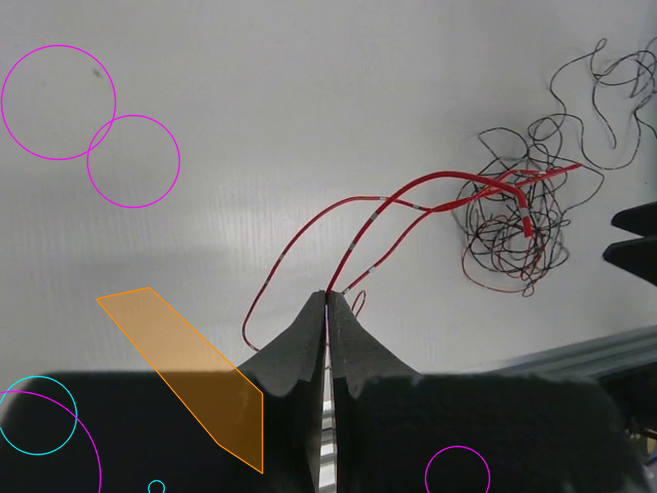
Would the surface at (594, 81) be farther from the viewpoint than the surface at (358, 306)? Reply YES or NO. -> YES
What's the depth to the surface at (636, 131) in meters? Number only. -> 0.463
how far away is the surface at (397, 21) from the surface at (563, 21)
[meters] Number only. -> 0.205
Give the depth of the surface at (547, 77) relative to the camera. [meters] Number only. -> 0.410
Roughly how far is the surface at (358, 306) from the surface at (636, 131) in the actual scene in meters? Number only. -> 0.411
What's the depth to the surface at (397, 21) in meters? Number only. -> 0.351
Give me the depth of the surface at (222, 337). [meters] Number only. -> 0.327
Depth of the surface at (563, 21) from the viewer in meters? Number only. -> 0.414
